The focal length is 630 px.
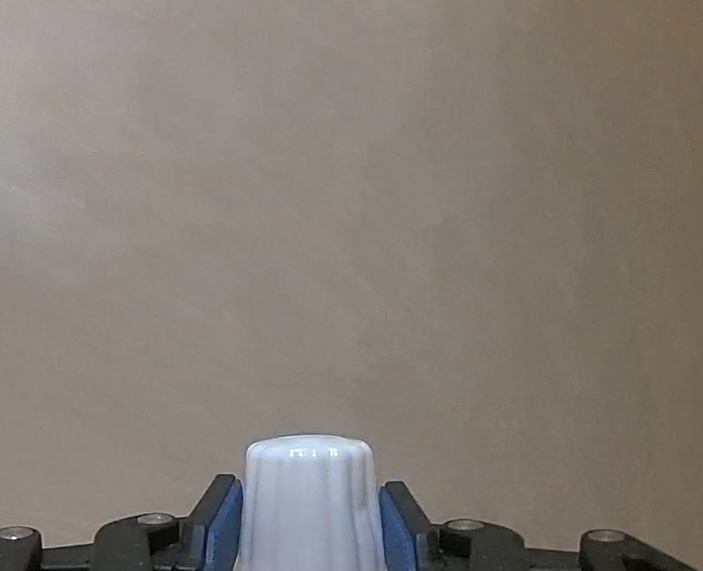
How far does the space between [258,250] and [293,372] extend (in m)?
0.060

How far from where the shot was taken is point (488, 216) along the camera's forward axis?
307 mm

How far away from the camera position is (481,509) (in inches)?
11.27

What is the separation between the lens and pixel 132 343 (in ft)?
0.971

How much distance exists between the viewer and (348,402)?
0.293 meters

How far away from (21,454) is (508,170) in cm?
28.3

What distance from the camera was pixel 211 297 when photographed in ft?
0.984

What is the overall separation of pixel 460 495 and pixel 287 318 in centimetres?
11.6

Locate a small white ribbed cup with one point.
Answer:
(307,548)

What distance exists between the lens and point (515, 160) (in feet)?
1.022

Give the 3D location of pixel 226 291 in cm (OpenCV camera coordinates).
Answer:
(-5.9, 0.3, 30.0)

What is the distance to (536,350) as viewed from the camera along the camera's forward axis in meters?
0.298

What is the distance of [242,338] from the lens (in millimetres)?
297

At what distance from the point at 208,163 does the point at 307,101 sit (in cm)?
5.8

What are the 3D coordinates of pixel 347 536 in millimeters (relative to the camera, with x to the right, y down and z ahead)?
(-1, 48, 119)
